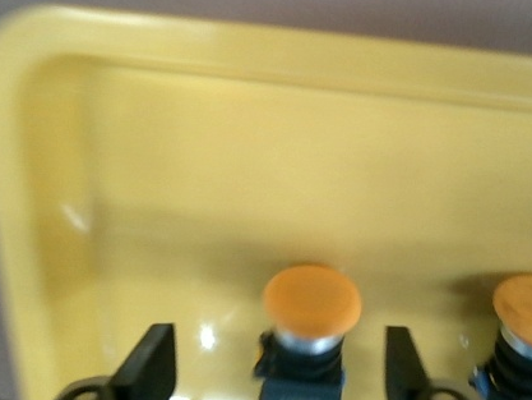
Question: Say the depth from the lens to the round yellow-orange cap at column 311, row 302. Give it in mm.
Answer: approx. 197 millimetres

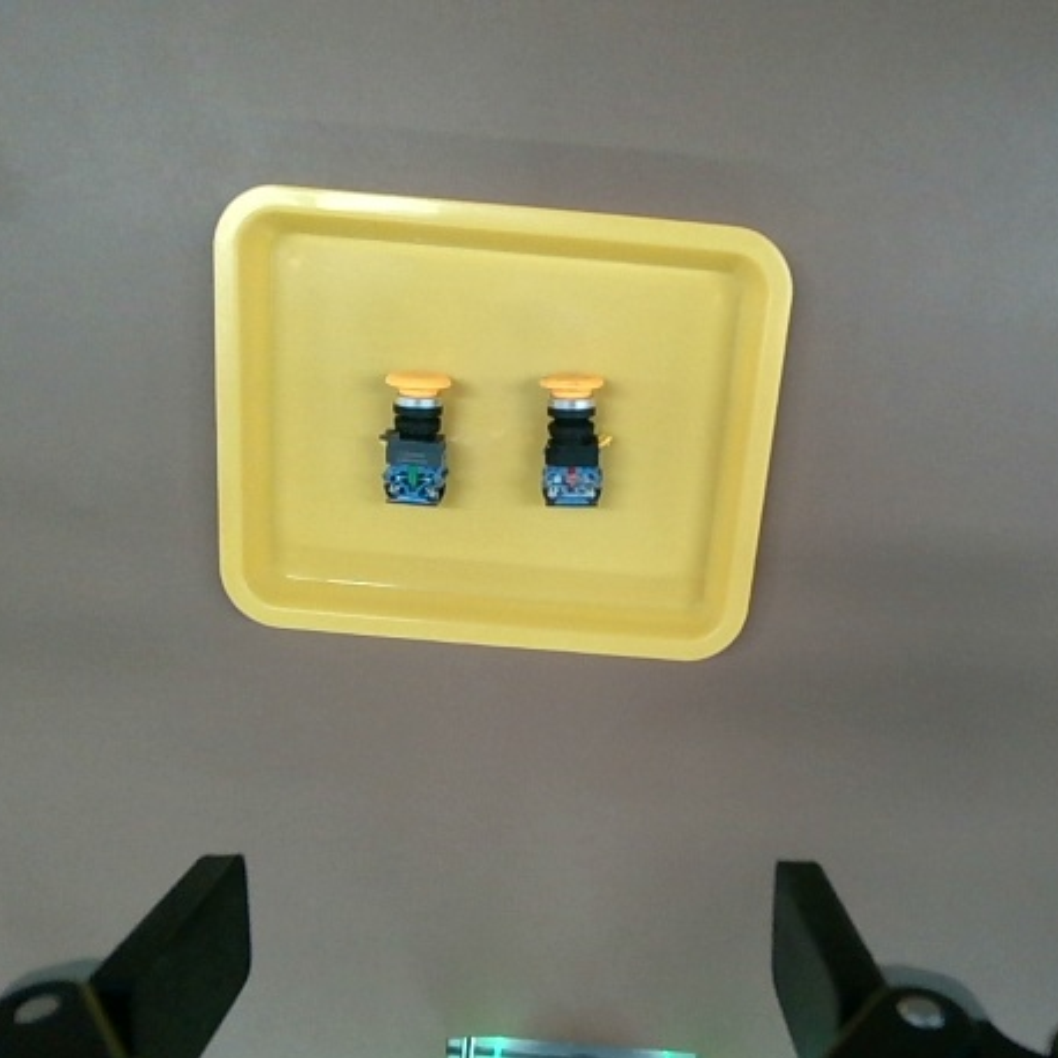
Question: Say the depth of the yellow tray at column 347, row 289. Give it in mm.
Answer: approx. 541 millimetres

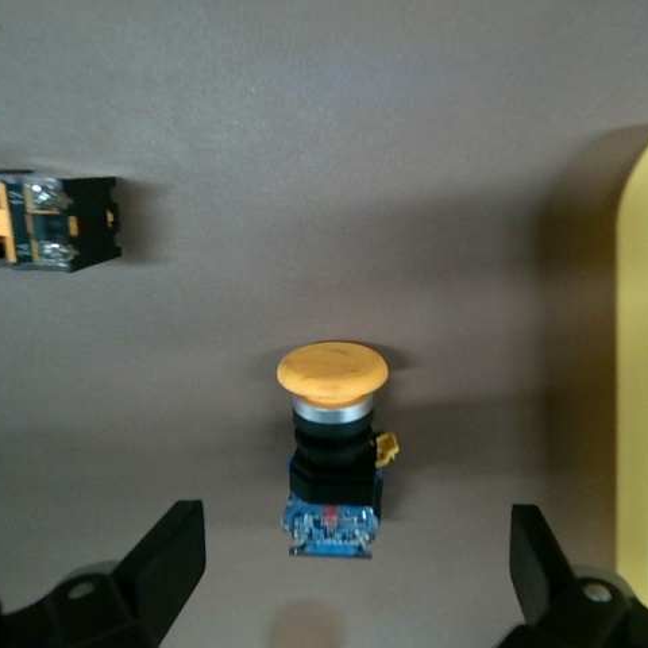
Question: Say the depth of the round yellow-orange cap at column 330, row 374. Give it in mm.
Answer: approx. 177 millimetres

